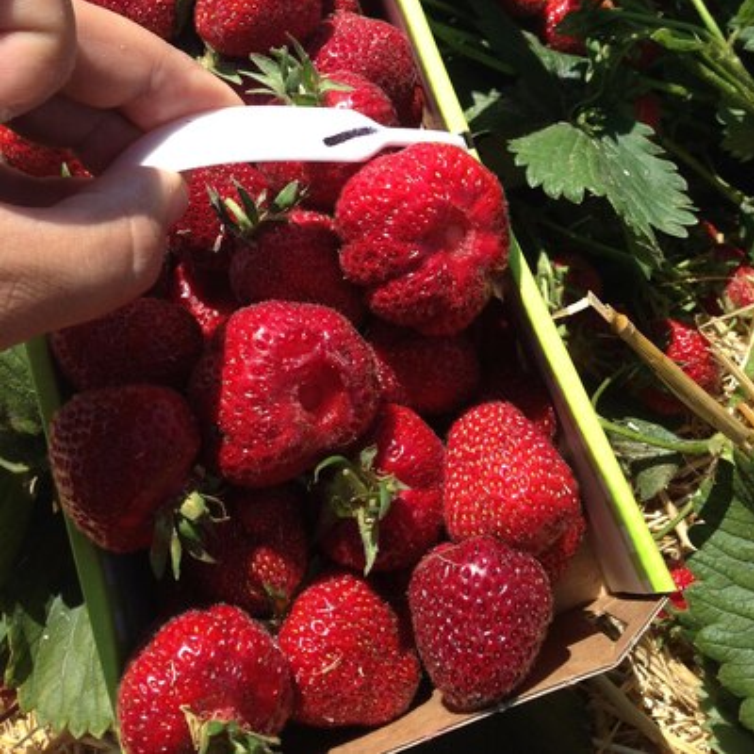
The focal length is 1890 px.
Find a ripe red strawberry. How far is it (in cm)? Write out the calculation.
Pixel: (425, 236)
Edges: (409, 147), (440, 334)
Apparent size = sqrt((440 - 409)^2 + (334 - 147)^2) = 190 px
Physical size ≈ 4.0 cm
Distance from the camera = focal length * physical size / apparent size = 1890 * 4.0 / 190 = 39.8 cm
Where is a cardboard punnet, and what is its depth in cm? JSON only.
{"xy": [609, 502], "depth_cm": 39.5}
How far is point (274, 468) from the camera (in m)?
0.387
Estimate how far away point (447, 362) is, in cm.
41.4
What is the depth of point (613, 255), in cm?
49.2
